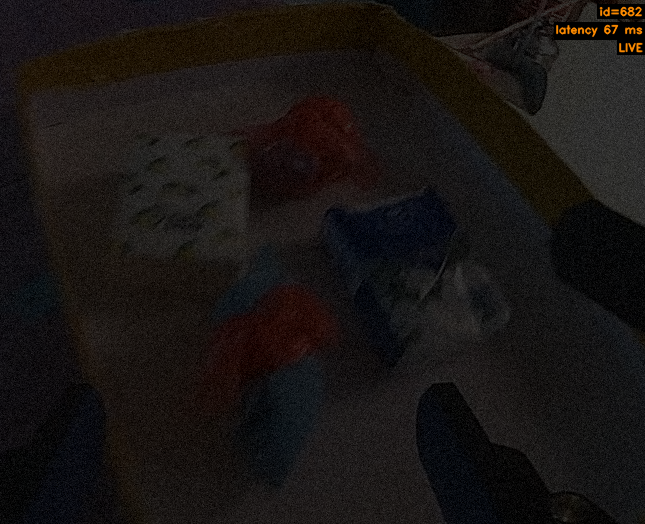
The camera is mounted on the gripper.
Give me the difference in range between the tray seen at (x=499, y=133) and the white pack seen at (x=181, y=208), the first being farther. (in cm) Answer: Approx. 7.6 cm
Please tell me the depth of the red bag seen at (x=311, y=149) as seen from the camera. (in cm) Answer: Approx. 26.1 cm
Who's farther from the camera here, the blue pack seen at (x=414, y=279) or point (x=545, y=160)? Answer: Point (x=545, y=160)
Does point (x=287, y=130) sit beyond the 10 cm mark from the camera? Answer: Yes
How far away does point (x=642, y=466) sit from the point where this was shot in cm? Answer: Approx. 22.1 cm
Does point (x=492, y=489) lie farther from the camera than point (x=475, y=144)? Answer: No
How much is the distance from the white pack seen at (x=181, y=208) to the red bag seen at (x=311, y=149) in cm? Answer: Approx. 6.8 cm
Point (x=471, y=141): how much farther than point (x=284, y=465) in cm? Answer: Approx. 14.1 cm
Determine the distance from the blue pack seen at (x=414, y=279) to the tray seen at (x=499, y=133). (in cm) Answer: Approx. 12.5 cm
